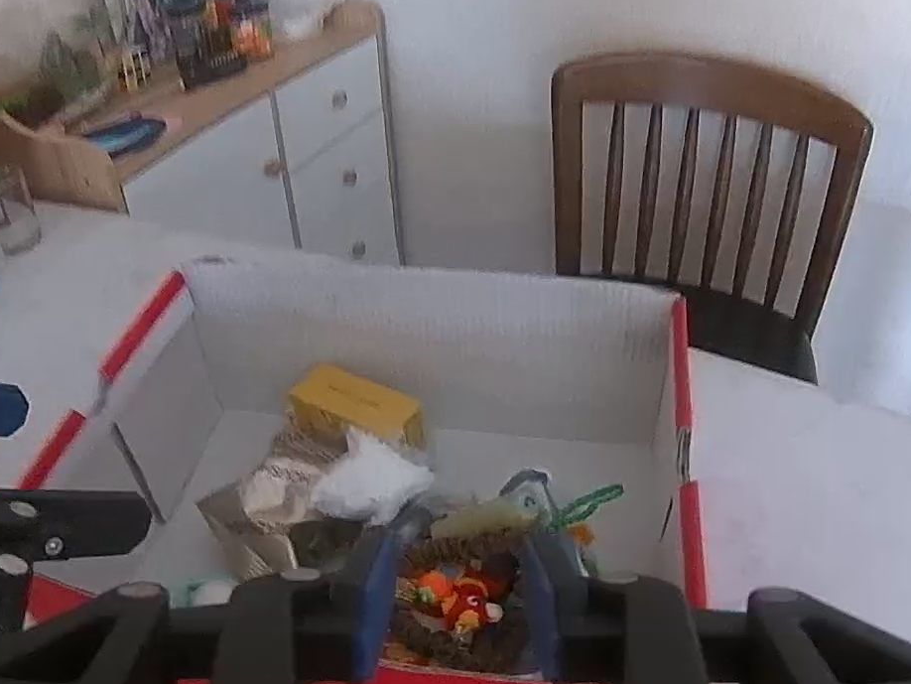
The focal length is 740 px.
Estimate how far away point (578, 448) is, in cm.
42.4
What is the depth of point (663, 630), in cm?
8.0
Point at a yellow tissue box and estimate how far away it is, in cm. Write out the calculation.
Pixel: (331, 400)
Endpoints: (288, 397), (421, 410)
Apparent size = √((421 − 288)² + (410 − 397)²) = 134 px
Real size ≈ 7.5 cm
Depth = focal length × real size ÷ apparent size = 740 × 7.5 ÷ 134 = 41.4 cm
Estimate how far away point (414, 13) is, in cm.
110.1
